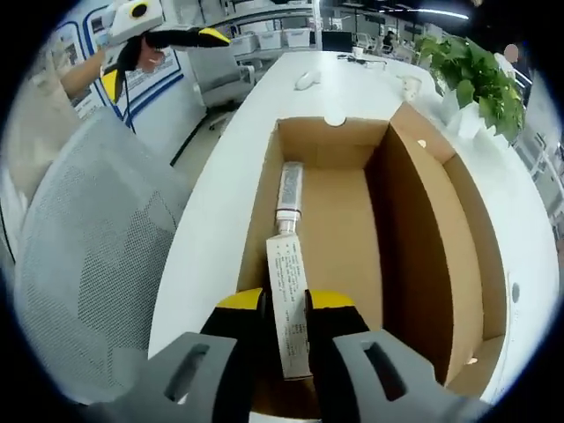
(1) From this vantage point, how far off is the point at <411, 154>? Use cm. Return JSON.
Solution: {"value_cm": 16.1}
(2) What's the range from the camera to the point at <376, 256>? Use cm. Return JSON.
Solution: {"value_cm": 19.2}
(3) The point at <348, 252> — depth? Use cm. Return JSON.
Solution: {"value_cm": 20.0}
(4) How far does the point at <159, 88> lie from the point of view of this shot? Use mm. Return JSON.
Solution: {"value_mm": 1178}
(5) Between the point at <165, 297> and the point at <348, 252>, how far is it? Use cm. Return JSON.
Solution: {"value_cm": 24.7}
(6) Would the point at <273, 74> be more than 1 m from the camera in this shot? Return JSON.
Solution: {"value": false}
